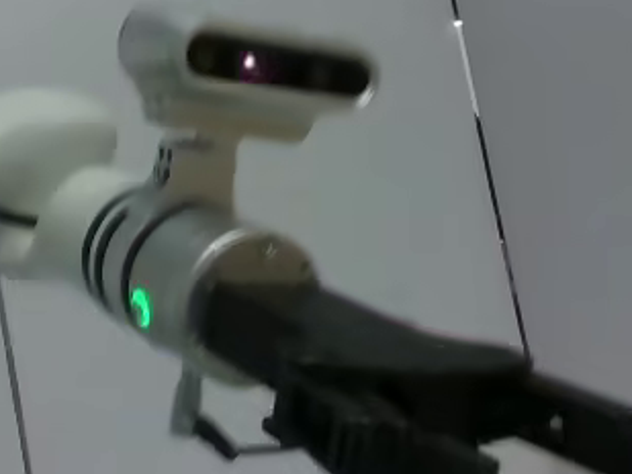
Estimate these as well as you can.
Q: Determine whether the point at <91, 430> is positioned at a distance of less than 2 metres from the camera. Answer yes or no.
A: Yes
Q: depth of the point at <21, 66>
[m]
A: It's about 0.876 metres away.
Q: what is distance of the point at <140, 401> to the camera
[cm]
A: It's about 89.1 centimetres away.
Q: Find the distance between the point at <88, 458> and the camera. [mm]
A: 876 millimetres from the camera.
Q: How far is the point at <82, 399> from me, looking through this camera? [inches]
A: 34.5 inches.
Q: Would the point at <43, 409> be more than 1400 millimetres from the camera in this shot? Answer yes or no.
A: No
